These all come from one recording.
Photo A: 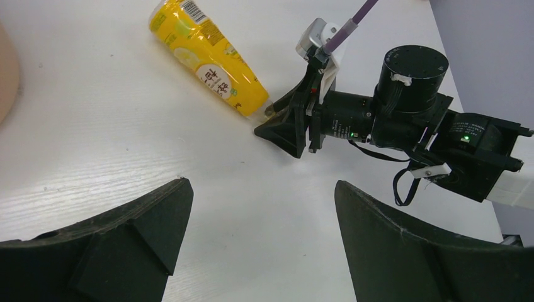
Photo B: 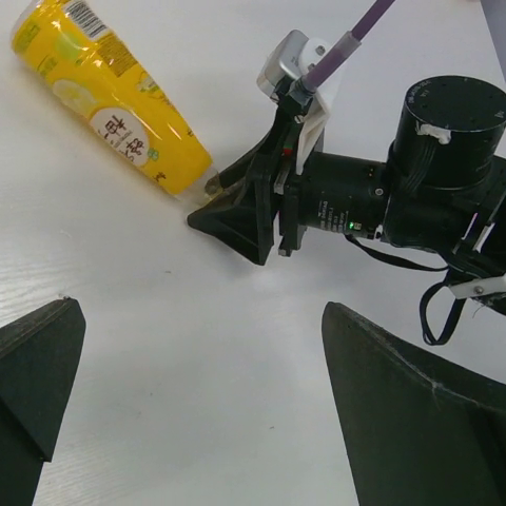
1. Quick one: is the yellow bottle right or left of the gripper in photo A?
left
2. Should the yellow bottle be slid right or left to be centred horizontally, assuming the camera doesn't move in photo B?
right
